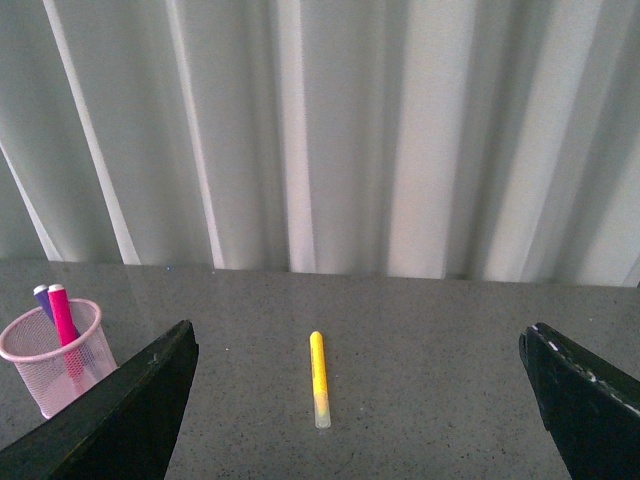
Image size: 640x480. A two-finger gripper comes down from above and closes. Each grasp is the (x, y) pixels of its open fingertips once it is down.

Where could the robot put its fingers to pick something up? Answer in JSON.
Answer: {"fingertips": [[303, 375], [334, 373]]}

